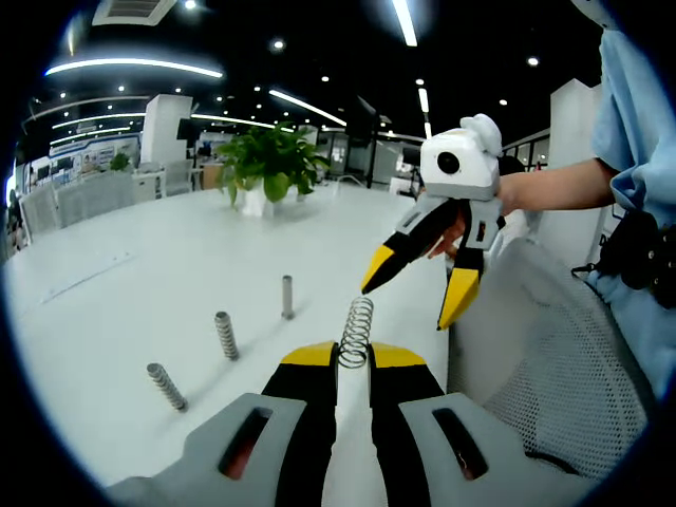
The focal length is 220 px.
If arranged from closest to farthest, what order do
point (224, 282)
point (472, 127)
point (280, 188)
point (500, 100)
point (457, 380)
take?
point (472, 127)
point (457, 380)
point (224, 282)
point (280, 188)
point (500, 100)

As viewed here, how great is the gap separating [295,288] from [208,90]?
568.3cm

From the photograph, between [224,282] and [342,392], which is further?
[224,282]

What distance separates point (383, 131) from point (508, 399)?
251.79 inches

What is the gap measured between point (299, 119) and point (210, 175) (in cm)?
319.8

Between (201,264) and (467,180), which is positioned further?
(201,264)

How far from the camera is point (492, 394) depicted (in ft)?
0.52

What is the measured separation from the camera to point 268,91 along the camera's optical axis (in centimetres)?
399.7

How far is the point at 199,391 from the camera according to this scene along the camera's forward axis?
138mm

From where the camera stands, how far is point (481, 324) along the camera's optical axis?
0.24 meters

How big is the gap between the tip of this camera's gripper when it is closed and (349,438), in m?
0.10

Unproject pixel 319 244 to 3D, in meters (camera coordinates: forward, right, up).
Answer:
(0.514, -0.064, 0.004)

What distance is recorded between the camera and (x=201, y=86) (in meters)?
3.15

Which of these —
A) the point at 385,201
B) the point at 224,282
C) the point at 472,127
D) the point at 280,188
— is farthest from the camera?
the point at 385,201

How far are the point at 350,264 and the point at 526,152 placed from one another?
4.59m

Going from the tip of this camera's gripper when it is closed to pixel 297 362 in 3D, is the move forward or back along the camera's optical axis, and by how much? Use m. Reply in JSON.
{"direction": "back", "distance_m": 0.034}

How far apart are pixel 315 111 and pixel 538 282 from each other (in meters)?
6.08

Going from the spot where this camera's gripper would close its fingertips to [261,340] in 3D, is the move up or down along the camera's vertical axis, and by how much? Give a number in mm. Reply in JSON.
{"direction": "down", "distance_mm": 47}

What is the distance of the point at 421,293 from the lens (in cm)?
36.6

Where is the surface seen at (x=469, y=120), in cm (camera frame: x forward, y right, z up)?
(17.3, 12.1, 12.4)

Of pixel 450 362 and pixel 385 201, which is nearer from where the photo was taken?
pixel 450 362

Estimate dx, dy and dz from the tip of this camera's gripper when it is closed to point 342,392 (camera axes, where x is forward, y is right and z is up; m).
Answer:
(0.061, -0.008, -0.078)

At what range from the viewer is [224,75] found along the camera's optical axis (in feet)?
9.99

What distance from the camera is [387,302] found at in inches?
12.98

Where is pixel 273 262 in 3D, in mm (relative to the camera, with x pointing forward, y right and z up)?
(401, -138, -31)

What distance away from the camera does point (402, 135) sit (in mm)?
5476

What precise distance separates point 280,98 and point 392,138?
322.0 cm
